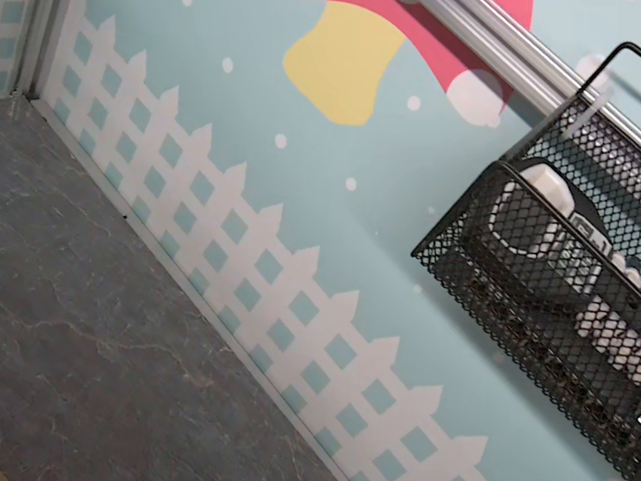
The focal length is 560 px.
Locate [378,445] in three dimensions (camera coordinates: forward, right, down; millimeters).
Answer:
(619, 63, 213)

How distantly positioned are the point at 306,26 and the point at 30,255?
1.185 feet

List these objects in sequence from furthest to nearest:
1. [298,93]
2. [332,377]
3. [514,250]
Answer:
[332,377]
[298,93]
[514,250]

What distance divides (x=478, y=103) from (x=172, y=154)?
1.200 ft

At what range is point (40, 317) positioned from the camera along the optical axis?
1.746ft

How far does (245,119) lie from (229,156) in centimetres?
4.7

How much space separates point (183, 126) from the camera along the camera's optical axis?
646 millimetres

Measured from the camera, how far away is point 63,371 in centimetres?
51.1

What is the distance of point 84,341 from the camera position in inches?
21.37

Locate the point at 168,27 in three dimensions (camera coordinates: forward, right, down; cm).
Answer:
(61.9, -17.4, -22.4)

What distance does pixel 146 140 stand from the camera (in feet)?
2.230

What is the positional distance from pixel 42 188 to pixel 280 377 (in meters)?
0.351

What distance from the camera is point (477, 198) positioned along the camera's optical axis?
0.312 m

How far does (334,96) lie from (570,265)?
11.34 inches

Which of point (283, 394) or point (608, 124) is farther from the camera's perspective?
point (283, 394)

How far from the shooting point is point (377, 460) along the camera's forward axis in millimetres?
624

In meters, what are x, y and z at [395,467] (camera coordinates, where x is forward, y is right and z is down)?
(0.614, 0.080, 0.233)

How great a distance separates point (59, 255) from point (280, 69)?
0.995 feet

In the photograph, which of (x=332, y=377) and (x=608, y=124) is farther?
(x=332, y=377)

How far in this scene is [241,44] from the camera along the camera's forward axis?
577 millimetres

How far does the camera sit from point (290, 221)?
0.603m

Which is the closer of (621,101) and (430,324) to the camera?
(621,101)

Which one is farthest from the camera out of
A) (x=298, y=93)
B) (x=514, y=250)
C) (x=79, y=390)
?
(x=298, y=93)
